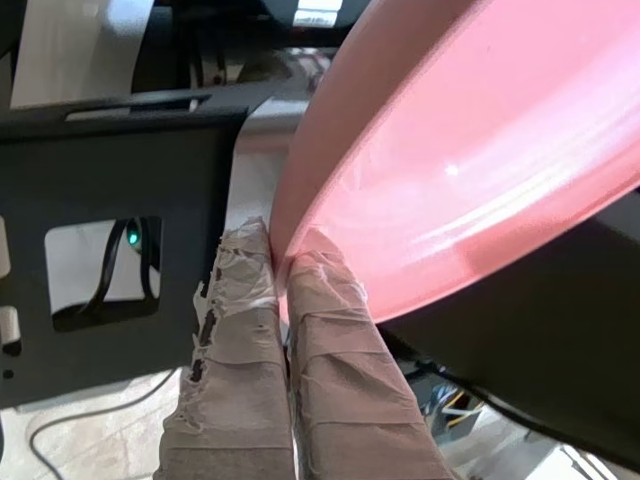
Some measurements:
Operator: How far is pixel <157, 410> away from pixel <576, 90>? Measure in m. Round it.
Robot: 1.01
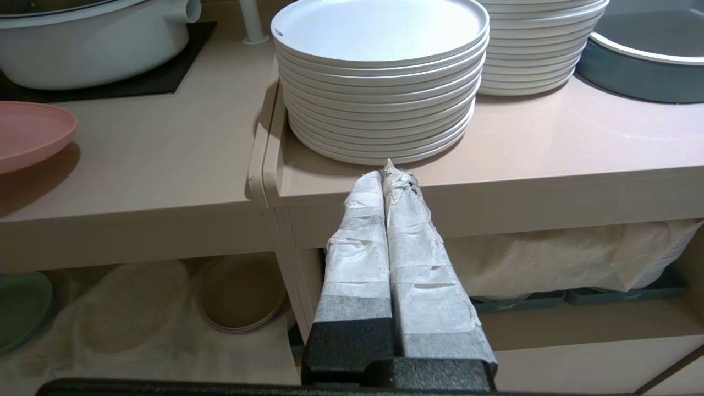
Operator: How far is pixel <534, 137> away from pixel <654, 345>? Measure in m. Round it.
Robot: 0.65
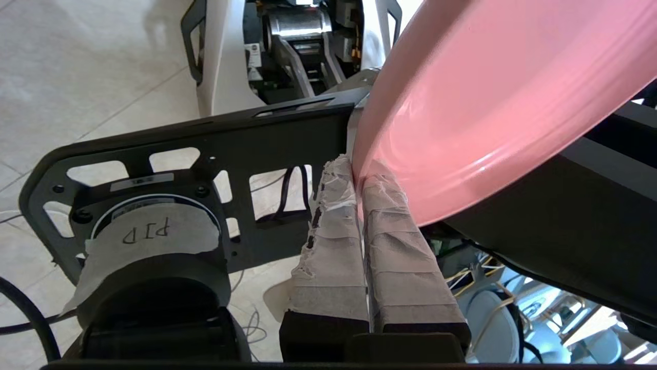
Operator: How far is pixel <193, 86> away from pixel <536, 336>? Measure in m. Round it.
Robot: 2.14
